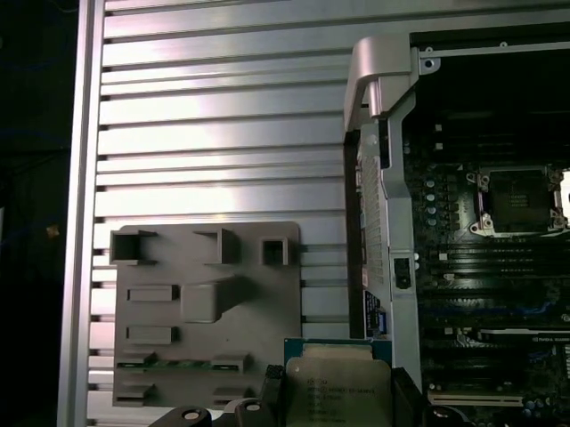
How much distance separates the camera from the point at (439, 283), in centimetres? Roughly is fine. Roughly 36 centimetres
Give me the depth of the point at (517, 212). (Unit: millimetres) Roughly 364 millimetres
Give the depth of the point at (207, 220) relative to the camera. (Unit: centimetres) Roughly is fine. Roughly 42 centimetres
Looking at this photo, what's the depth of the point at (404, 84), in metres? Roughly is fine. Roughly 0.24 metres
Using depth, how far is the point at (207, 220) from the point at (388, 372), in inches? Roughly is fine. Roughly 13 inches
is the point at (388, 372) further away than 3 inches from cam Yes
